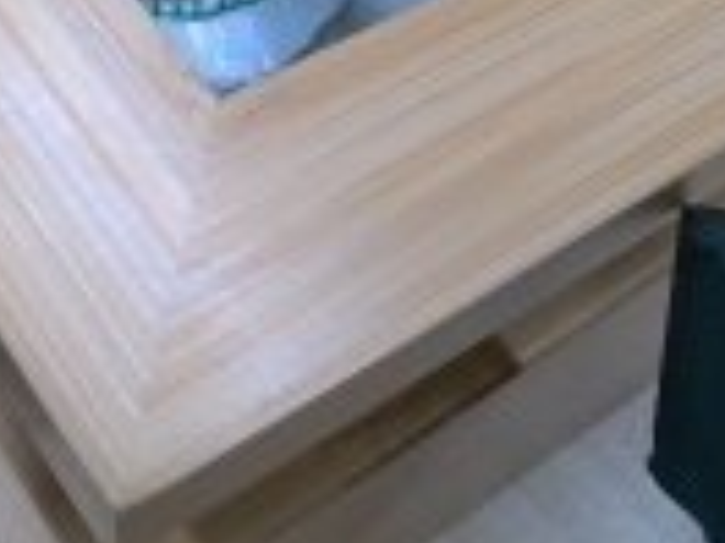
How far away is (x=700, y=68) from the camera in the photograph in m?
0.097

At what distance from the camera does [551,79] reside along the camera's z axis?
94mm

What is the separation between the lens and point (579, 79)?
95 mm

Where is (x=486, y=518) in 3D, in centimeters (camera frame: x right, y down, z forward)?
(1.8, 3.7, 18.8)

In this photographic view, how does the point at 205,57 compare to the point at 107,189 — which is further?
the point at 205,57

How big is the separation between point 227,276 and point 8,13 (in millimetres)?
28

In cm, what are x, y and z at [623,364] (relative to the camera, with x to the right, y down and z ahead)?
(3.4, 1.2, 16.8)

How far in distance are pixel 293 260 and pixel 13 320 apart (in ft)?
0.065

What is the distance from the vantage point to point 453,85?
93mm

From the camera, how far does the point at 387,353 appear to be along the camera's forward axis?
3.22 inches

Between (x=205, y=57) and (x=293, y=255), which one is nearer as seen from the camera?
(x=293, y=255)

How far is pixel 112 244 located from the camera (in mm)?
82

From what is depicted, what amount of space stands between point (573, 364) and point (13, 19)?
7.6cm

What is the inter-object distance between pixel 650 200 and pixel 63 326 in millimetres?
44

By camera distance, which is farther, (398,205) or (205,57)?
(205,57)

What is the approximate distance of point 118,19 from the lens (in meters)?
0.090

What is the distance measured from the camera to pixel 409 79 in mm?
92

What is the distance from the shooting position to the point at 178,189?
0.278 feet

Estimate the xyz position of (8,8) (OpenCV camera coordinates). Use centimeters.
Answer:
(-2.8, -2.1, 8.9)
